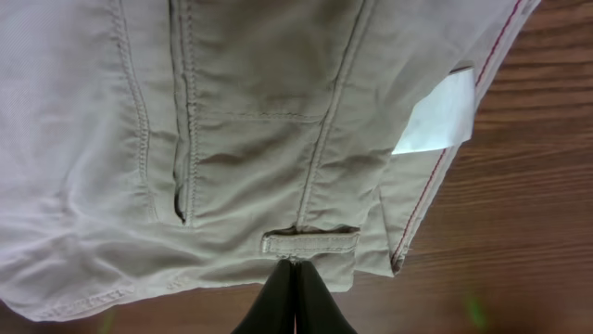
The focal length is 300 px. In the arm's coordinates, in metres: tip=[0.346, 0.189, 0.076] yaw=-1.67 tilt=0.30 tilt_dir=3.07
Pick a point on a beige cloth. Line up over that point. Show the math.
Beige cloth: at (205, 116)
Where the gripper would land: (293, 147)
Offset right in the image ≈ -0.040 m
Offset up in the image ≈ 0.016 m
Image right, in the arm's axes = (cos(yaw), sin(yaw)) = (cos(-1.67), sin(-1.67)) = (-0.099, -0.995)
Image up, in the arm's axes = (-sin(yaw), cos(yaw)) = (0.995, -0.099)
Move = offset right · image right + offset up · image up = -0.040 · (-0.099, -0.995) + 0.016 · (0.995, -0.099) = (0.020, 0.038) m
Target = tip + move = (0.346, 0.189) + (0.020, 0.038) = (0.366, 0.227) m
Length of the move = √(0.020² + 0.038²) = 0.043 m
Lined up to begin with (within 0.02 m)? 0.043 ≥ 0.02, so no
